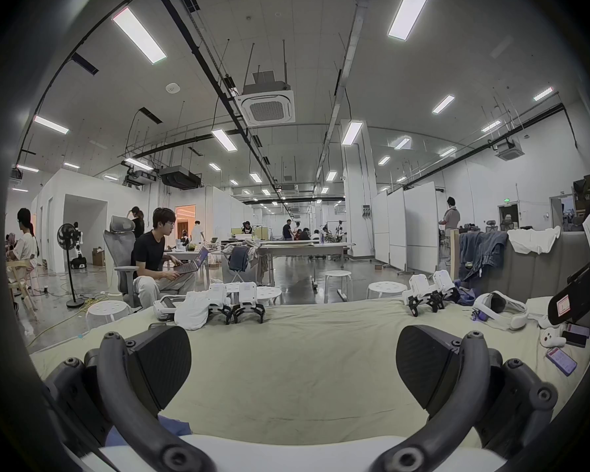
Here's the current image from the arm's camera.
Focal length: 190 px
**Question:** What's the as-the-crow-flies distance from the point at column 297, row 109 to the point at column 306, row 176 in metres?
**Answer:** 3.15 m

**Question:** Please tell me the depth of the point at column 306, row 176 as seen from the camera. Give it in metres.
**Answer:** 7.99 m

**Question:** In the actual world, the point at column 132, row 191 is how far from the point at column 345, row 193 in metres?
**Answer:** 8.17 m

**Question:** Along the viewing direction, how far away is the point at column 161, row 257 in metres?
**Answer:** 1.47 m

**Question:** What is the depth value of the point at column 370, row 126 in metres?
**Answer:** 6.09 m

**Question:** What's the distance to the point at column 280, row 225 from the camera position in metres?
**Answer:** 7.74 m

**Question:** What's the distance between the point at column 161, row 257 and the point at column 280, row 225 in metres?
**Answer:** 6.34 m

